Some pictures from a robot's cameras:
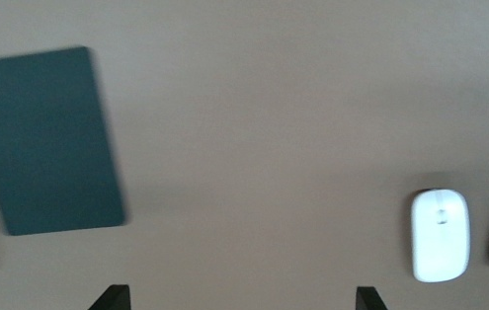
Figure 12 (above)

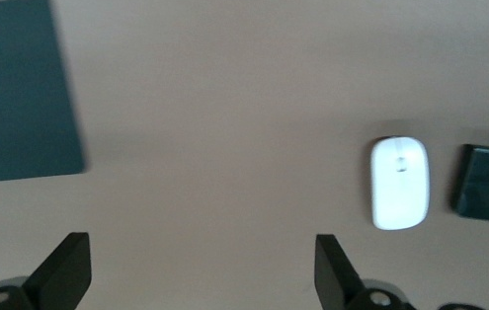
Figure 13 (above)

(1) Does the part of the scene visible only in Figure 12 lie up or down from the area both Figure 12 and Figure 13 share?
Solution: Up.
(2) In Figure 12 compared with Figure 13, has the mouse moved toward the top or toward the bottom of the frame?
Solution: Toward the bottom.
